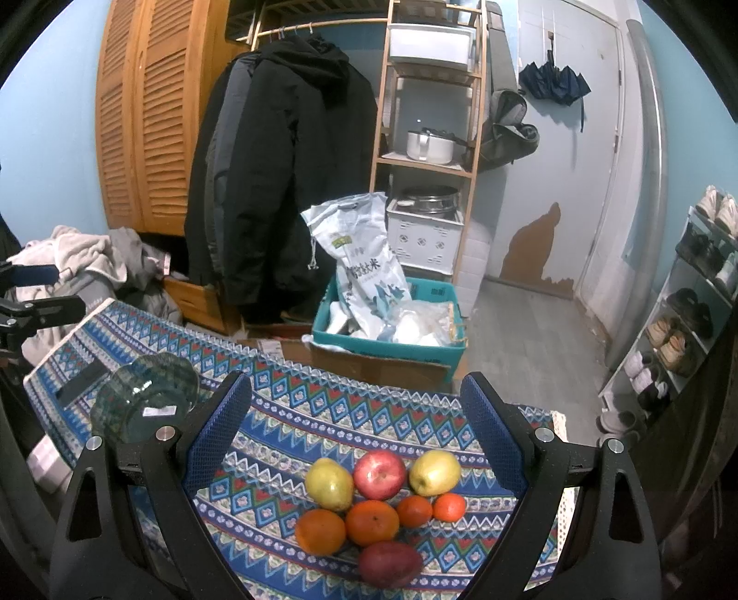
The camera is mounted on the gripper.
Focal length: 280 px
the teal crate @ column 392, row 348 to the point at column 450, row 203 straight line (inches): 20.3
the bowl @ column 143, row 399 observed depth (inches): 15.7
depth of the point at column 450, row 203 (inches): 32.7
proximity winner the point at column 308, row 503 vs the teal crate @ column 392, row 348: point at column 308, row 503
deeper object, the point at column 353, row 286 vs the red apple @ column 379, row 467: point at column 353, row 286
